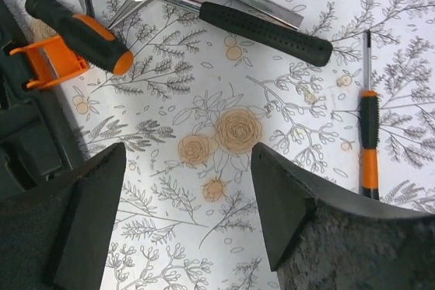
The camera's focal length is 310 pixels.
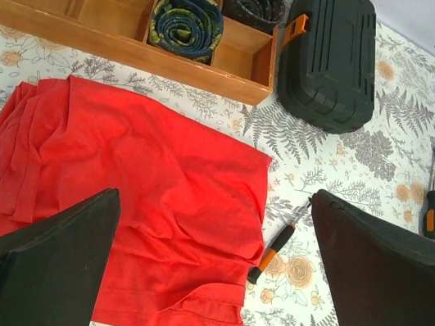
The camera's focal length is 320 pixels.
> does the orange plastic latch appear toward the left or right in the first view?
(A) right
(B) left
B
